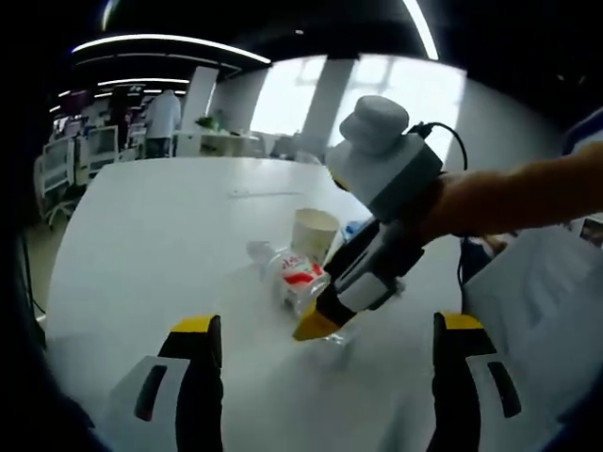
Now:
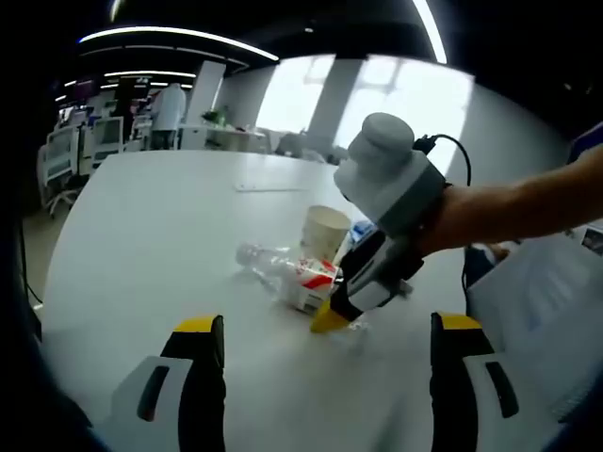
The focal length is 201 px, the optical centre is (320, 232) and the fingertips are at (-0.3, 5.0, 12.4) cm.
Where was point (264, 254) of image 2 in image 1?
[259, 258]
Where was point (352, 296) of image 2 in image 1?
[343, 292]
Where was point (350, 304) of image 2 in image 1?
[340, 303]
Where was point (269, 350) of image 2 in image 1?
[266, 352]
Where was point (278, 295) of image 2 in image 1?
[274, 298]
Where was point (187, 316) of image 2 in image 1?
[185, 316]
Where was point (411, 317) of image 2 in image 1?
[405, 317]
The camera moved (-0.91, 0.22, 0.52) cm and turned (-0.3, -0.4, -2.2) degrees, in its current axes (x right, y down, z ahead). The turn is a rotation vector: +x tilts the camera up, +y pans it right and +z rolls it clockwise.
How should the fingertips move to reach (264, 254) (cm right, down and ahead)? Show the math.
In image 1: (259, 258)
Lens distortion: small
Without the rotation = (259, 258) rotated by (0.3, 0.4, 2.2) degrees = (260, 255)
Parallax in x = 260 − 264 = -4 px, too small to triangulate
Depth by eye ≈ 23.7 cm
Right of the camera ≈ -6.9 cm
Down from the camera ≈ 2.7 cm
Offset = (right, down, depth) − fingertips = (-6.9, 2.7, 23.7) − (-0.3, 5.0, 12.4) = (-6.6, -2.3, 11.3) cm
Between the fingers? no
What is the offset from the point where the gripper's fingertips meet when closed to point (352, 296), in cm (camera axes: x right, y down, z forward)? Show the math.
In image 1: (343, 292)
Lens distortion: too large to triangulate
Depth by eye ≈ 14.5 cm
Right of the camera ≈ 2.4 cm
Down from the camera ≈ 4.8 cm
Offset = (right, down, depth) − fingertips = (2.4, 4.8, 14.5) − (-0.3, 5.0, 12.4) = (2.7, -0.2, 2.1) cm
Between the fingers? no
